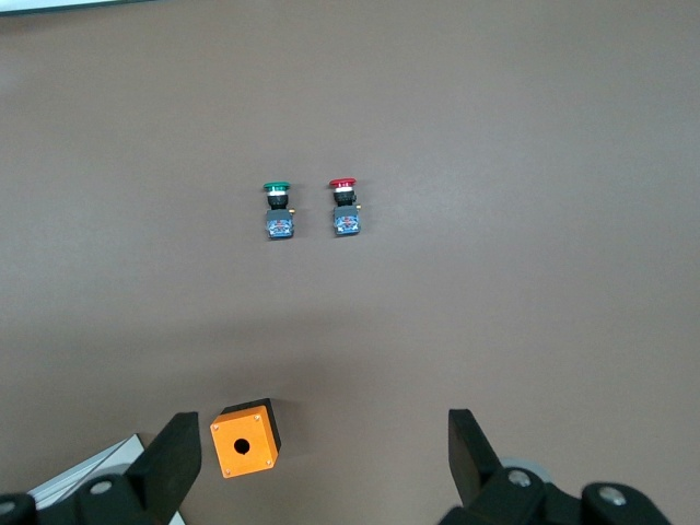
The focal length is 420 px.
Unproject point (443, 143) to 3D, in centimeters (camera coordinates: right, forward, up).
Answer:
(13.2, 61.5, 17.5)

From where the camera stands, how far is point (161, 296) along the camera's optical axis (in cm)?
63.4

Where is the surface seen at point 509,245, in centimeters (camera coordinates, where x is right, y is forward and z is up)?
(23.0, 62.2, 2.8)

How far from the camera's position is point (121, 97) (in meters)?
0.618

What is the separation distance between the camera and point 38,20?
0.613 metres

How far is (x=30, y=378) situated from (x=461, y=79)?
78.9 centimetres

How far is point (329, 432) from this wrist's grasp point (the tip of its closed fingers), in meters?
0.517

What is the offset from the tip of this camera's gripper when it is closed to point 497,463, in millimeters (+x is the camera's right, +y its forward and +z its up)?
(50, -49, 5)

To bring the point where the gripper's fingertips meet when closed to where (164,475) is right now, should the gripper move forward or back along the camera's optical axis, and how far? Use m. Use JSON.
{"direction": "back", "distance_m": 0.042}

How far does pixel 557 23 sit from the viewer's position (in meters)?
0.602

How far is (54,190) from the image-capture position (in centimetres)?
62.7

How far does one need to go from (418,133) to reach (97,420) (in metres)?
0.651

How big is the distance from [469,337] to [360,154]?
31.5cm

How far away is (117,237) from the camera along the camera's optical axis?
0.630 metres

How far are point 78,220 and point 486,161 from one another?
61.2 centimetres

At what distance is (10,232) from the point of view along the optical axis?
2.069 feet

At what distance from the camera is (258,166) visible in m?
0.621

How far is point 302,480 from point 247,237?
0.380 meters

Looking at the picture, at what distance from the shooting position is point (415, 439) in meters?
0.640

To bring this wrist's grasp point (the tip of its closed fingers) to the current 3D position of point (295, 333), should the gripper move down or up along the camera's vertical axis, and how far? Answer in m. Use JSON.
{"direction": "down", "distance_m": 0.043}

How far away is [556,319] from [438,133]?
12.83 inches

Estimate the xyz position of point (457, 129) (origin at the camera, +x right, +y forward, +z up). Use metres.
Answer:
(0.153, 0.614, 0.196)
